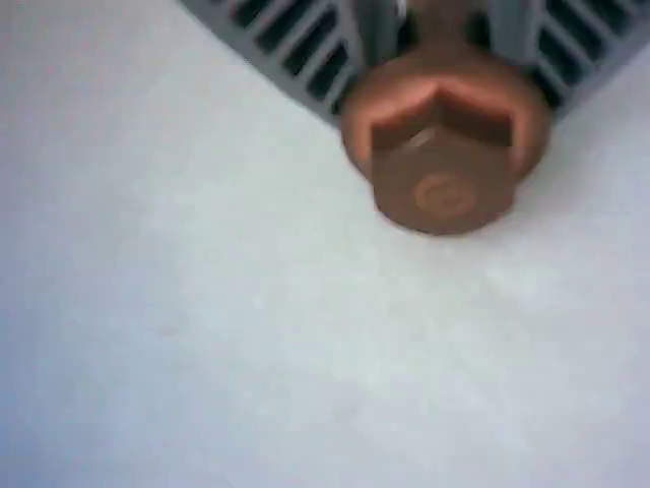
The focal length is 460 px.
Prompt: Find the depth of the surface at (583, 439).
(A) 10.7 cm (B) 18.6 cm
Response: B

